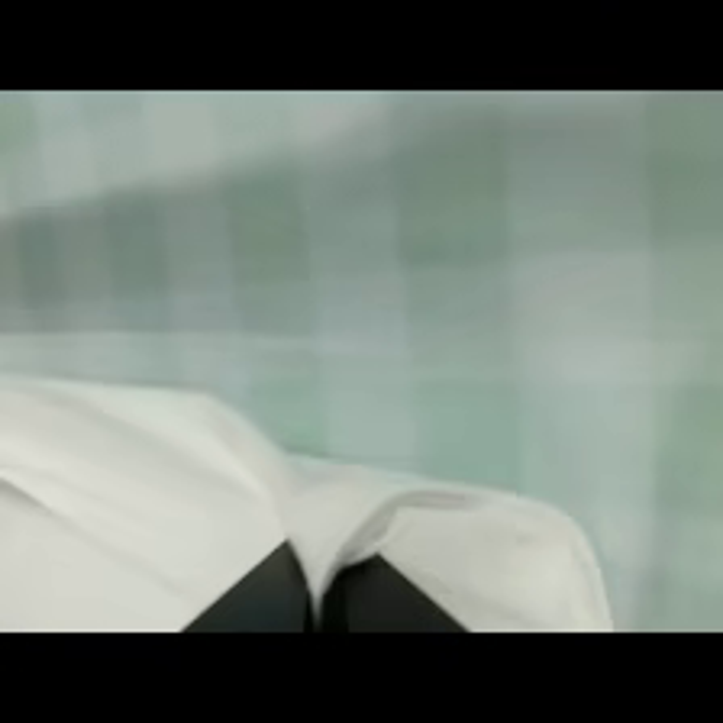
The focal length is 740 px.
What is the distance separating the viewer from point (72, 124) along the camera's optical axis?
13.70 inches

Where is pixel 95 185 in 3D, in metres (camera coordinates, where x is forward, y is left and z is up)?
(0.345, 0.102, 0.101)

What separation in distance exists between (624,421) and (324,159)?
0.137 meters

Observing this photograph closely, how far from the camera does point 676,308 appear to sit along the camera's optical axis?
20.5 cm

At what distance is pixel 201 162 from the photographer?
0.997 feet

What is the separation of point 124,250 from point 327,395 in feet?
0.425

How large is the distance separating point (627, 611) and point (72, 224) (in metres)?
0.293

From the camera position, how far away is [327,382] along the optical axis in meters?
0.280

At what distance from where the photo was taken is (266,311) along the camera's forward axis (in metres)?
0.293

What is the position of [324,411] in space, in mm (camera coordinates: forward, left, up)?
(284, -4, -4)

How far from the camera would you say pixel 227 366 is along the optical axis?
31.8 centimetres

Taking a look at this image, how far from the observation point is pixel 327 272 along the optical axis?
27.2 centimetres

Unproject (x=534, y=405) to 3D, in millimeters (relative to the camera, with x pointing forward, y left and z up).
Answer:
(237, -71, -1)

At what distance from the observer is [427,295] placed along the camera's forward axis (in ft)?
0.813

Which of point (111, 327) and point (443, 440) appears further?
point (111, 327)

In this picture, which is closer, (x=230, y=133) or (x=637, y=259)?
(x=637, y=259)

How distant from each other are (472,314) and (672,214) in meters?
0.064

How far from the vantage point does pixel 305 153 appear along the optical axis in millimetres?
273

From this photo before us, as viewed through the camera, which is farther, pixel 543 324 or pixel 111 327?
pixel 111 327

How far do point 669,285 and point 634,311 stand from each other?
11 mm

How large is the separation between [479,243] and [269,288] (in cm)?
8.9
